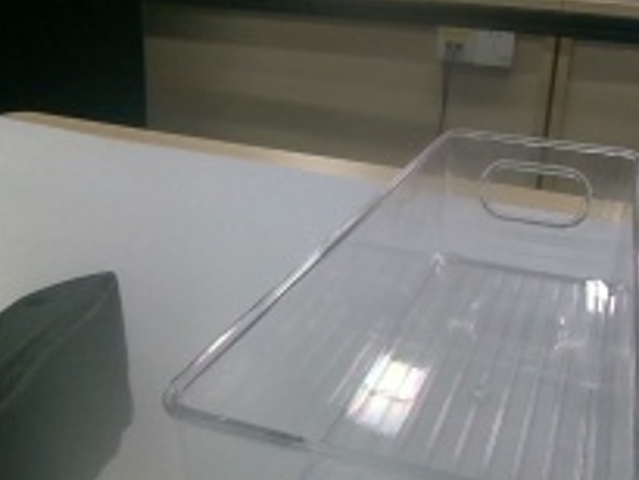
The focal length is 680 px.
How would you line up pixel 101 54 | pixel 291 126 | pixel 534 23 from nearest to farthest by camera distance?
pixel 534 23 → pixel 101 54 → pixel 291 126

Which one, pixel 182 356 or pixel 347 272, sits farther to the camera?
pixel 182 356

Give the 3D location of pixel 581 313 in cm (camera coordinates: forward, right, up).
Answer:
(31.7, 12.7, -3.6)

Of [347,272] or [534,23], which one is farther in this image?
[534,23]

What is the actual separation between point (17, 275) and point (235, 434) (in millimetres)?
265

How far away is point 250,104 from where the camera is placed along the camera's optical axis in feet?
5.85

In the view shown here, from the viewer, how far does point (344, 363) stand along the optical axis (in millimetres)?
254

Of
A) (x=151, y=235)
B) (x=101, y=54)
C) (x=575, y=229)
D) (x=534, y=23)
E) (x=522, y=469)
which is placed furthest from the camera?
(x=101, y=54)

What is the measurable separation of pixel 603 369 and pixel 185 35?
1682mm

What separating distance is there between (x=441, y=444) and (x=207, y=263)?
182mm

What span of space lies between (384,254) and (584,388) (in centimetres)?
9.7

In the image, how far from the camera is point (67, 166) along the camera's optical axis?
526mm

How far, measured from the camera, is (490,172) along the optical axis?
35.5 centimetres

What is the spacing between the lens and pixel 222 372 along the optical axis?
6.45 inches

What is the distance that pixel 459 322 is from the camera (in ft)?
1.02

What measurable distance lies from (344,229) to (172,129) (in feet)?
5.74

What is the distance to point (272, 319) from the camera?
0.614 feet

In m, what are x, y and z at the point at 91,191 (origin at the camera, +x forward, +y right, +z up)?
(0.476, -0.152, 0.032)

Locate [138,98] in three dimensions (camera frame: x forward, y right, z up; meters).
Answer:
(1.498, -0.381, 0.303)

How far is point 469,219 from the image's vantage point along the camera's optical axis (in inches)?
14.46

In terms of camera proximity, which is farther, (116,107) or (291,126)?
(291,126)

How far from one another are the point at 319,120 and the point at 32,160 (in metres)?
1.22

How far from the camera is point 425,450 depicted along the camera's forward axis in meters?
0.23
